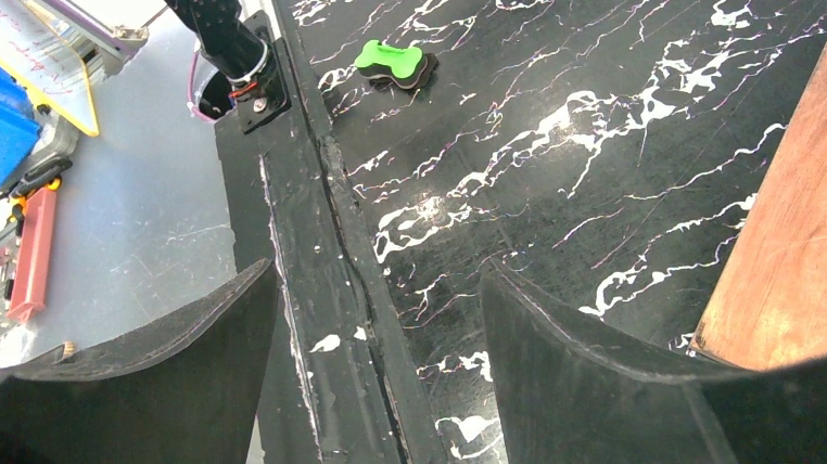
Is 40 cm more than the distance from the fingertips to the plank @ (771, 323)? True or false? True
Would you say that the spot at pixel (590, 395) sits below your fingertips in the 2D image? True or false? True
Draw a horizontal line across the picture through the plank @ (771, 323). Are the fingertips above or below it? Above
